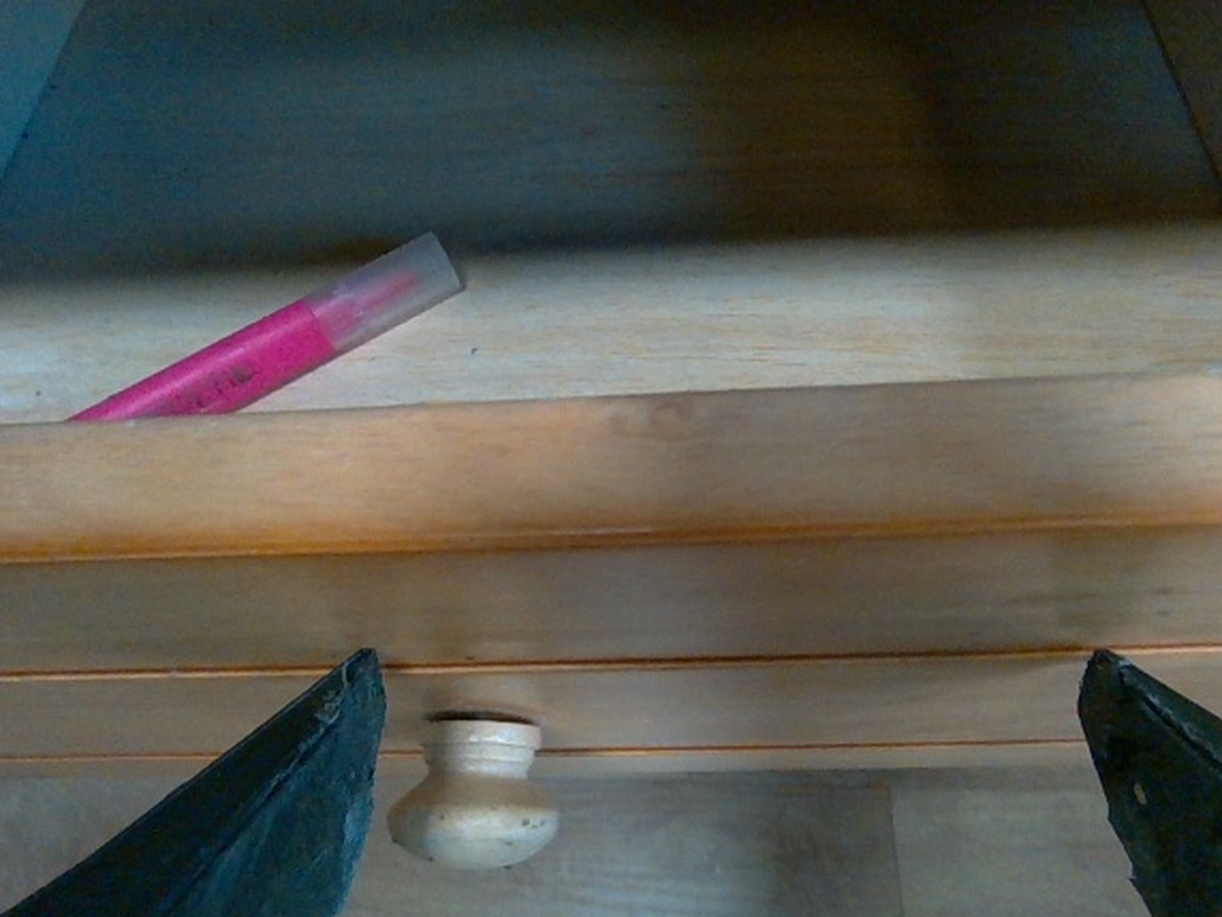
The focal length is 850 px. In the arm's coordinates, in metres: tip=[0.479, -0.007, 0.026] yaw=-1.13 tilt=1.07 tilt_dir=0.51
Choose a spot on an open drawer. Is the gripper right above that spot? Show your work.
Open drawer: pixel (667, 471)
Where the gripper would land: (713, 669)
Gap right in the picture ≈ -0.001 m
Gap up in the picture ≈ 0.004 m
Picture right, in the arm's axes = (cos(yaw), sin(yaw)) = (cos(-1.13), sin(-1.13)) = (0.427, -0.904)
Picture up, in the arm's axes = (-sin(yaw), cos(yaw)) = (0.904, 0.427)
Move = gap right × picture right + gap up × picture up = -0.001 × (0.427, -0.904) + 0.004 × (0.904, 0.427) = (0.003, 0.003) m
New position = tip + move = (0.479, -0.007) + (0.003, 0.003) = (0.482, -0.004) m
Length of the move = √(0.003² + 0.003²) = 0.004 m
Lined up (within 0.02 m)? 0.004 < 0.02, so yes
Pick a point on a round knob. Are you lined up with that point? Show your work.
Round knob: pixel (477, 796)
Where the gripper would land: (713, 669)
Gap right in the picture ≈ -0.031 m
Gap up in the picture ≈ -0.012 m
Picture right, in the arm's axes = (cos(yaw), sin(yaw)) = (cos(-1.13), sin(-1.13)) = (0.427, -0.904)
Picture up, in the arm's axes = (-sin(yaw), cos(yaw)) = (0.904, 0.427)
Move = gap right × picture right + gap up × picture up = -0.031 × (0.427, -0.904) + (-0.012) × (0.904, 0.427) = (-0.024, 0.023) m
New position = tip + move = (0.479, -0.007) + (-0.024, 0.023) = (0.455, 0.016) m
Length of the move = √((-0.024)² + 0.023²) = 0.033 m
Lined up (within 0.02 m)? 0.033 ≥ 0.02, so no
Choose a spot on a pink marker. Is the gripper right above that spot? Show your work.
Pink marker: pixel (263, 360)
Where the gripper would land: (713, 669)
Gap right in the picture ≈ -0.102 m
Gap up in the picture ≈ 0.090 m
Picture right, in the arm's axes = (cos(yaw), sin(yaw)) = (cos(-1.13), sin(-1.13)) = (0.427, -0.904)
Picture up, in the arm's axes = (-sin(yaw), cos(yaw)) = (0.904, 0.427)
Move = gap right × picture right + gap up × picture up = -0.102 × (0.427, -0.904) + 0.090 × (0.904, 0.427) = (0.038, 0.131) m
New position = tip + move = (0.479, -0.007) + (0.038, 0.131) = (0.517, 0.124) m
Length of the move = √(0.038² + 0.131²) = 0.136 m
Lined up (within 0.02 m)? 0.136 ≥ 0.02, so no
